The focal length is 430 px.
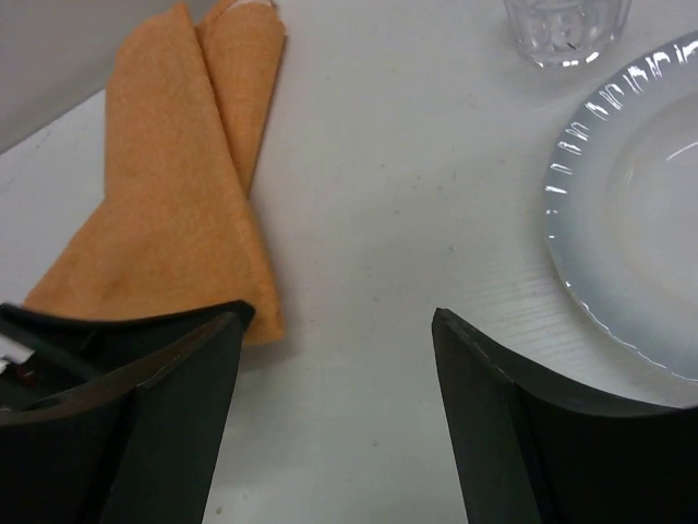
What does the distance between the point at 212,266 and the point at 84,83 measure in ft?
1.327

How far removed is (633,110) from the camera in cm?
24.2

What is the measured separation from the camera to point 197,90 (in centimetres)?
38.4

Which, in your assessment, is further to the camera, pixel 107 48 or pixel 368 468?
pixel 107 48

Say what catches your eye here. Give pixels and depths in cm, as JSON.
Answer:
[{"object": "mat", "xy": [175, 209], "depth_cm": 38.4}]

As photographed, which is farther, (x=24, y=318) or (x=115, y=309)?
(x=115, y=309)

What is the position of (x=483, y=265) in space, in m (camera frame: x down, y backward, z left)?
(0.000, -0.260, -0.080)

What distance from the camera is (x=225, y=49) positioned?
15.53 inches

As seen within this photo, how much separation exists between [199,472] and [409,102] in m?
0.284

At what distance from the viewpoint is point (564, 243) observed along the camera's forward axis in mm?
233

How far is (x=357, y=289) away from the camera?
0.957ft

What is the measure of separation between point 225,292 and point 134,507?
258mm

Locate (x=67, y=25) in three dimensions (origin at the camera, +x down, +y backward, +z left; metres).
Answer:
(-0.274, -0.489, 0.326)

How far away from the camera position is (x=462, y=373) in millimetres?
111

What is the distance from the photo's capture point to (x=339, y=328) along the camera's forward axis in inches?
11.43

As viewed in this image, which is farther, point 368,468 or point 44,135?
point 44,135

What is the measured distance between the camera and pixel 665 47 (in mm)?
229

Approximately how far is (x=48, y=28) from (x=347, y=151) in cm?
42.2
